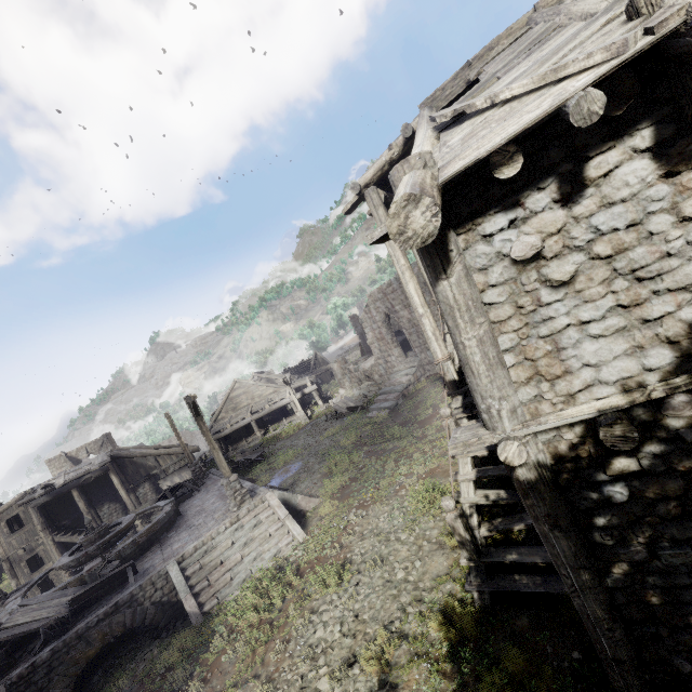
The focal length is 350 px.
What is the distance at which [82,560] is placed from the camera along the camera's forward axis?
13648 mm

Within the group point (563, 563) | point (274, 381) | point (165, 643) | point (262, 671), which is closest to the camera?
point (563, 563)

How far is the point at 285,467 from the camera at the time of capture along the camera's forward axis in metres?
21.3

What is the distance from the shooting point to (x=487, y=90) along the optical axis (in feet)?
17.4

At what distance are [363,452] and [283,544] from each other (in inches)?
252

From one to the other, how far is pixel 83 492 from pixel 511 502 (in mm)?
30172

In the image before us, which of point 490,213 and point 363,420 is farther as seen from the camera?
point 363,420

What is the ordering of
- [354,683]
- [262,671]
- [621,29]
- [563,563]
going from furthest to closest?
1. [262,671]
2. [354,683]
3. [563,563]
4. [621,29]

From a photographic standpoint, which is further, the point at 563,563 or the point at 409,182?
the point at 563,563

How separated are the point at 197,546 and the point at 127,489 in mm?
19756

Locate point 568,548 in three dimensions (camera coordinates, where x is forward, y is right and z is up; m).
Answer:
(4.00, 2.57, -2.34)

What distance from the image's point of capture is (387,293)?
25.0 metres

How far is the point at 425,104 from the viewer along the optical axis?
26.5ft

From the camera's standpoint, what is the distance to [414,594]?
24.7ft

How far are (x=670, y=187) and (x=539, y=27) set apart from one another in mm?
4839

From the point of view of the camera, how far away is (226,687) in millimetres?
7473

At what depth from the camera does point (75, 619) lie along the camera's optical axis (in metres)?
10.8

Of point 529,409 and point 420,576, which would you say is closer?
point 529,409

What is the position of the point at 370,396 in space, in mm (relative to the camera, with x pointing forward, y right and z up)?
(28688, 2017, -4169)

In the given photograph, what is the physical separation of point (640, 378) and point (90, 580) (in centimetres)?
1691

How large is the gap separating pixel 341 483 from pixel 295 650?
7357mm

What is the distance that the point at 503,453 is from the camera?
4.00 metres

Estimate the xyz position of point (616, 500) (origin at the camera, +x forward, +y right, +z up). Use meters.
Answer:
(3.79, 2.96, -1.69)
